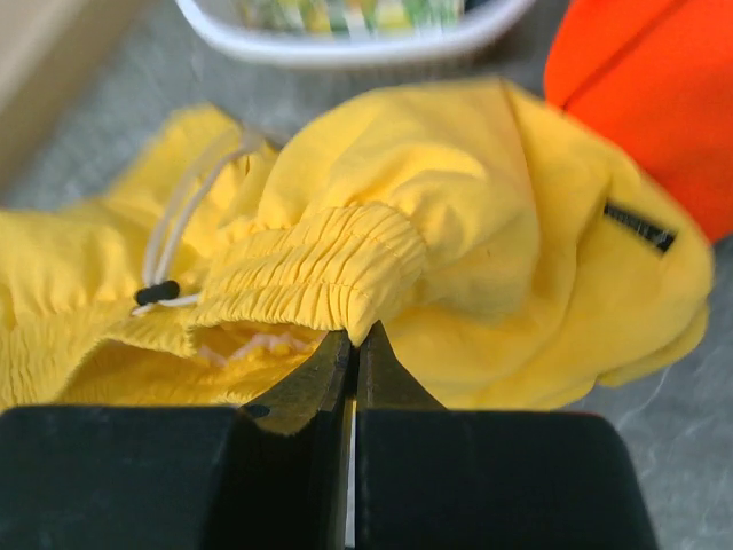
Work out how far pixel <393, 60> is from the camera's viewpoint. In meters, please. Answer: About 0.264 m
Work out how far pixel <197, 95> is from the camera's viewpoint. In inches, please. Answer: About 14.8 in
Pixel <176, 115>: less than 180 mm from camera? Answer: Nope
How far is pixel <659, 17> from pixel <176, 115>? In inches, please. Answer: About 13.6 in
